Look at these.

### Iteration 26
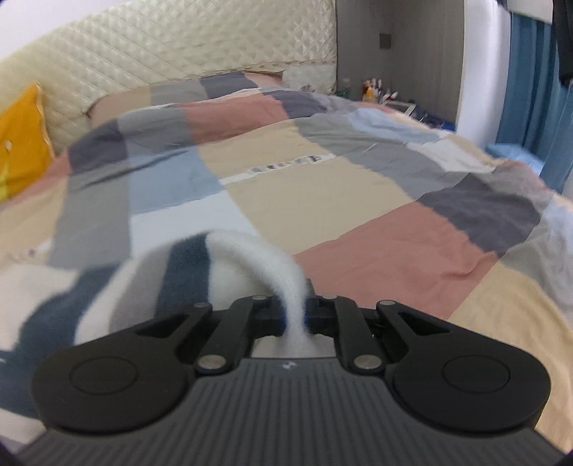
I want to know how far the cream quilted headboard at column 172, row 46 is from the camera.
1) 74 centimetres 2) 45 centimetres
1
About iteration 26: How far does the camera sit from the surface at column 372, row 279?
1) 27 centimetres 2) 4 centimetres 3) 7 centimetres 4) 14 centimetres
1
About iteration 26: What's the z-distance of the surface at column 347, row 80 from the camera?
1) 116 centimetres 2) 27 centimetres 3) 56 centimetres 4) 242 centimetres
1

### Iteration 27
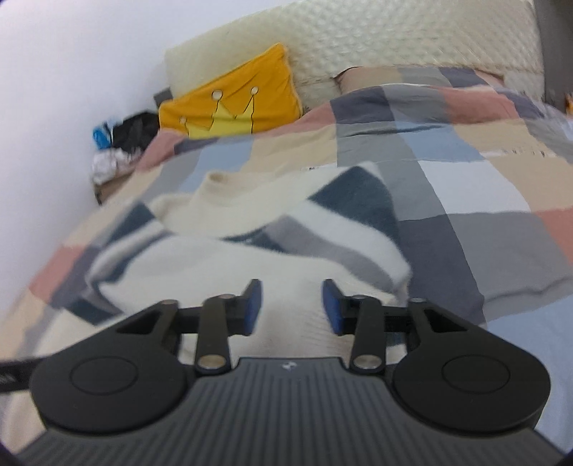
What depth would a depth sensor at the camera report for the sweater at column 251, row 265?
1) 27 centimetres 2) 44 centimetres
1
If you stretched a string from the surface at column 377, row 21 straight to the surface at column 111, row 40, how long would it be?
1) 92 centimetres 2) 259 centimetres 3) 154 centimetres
3
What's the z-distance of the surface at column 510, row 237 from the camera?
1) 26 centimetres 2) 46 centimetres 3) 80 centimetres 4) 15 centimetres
1
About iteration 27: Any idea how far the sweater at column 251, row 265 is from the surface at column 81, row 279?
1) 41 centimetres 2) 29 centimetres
1
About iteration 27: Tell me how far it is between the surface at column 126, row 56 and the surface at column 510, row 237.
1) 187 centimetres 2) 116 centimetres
1
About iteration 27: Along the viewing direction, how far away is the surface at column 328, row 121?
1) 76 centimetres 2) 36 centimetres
1
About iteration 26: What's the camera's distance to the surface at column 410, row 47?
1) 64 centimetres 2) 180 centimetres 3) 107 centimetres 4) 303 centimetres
3
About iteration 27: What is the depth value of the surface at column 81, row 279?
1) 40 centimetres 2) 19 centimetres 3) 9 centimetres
1
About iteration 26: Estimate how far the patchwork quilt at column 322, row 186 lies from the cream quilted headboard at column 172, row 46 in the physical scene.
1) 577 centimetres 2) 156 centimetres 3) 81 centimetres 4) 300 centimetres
3
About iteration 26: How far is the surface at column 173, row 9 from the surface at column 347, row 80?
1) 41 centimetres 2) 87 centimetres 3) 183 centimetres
2
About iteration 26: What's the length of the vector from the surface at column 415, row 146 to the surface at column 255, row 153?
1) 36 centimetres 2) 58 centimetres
1
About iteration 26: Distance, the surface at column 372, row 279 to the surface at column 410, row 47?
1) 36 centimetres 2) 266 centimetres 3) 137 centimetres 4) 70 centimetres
3
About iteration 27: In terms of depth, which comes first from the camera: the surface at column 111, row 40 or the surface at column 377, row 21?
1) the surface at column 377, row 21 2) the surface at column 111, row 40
1
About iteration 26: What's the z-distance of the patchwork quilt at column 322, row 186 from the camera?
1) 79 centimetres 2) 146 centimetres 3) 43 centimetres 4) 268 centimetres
3
